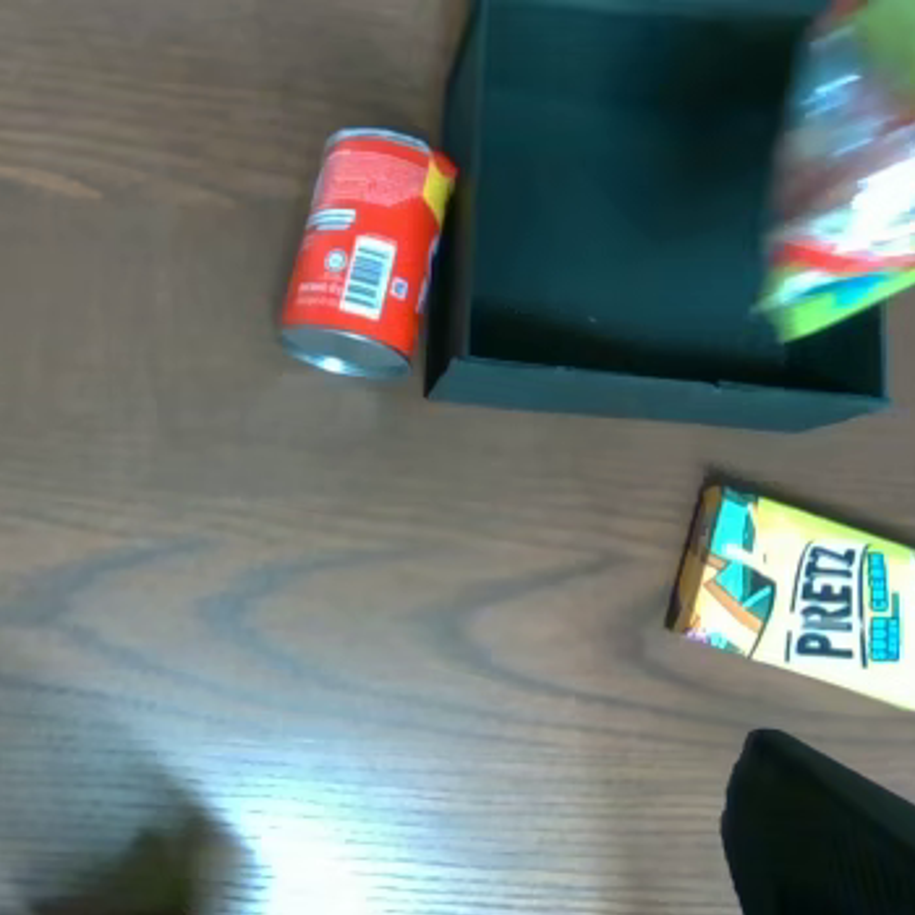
> Give me the side offset to the red can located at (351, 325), measured from the fingertips. Tell me briefly.
Looks like 8 millimetres right.
> Along the tool's pointing axis, how far past the tip is the red can? Tell me briefly.
Roughly 301 millimetres.
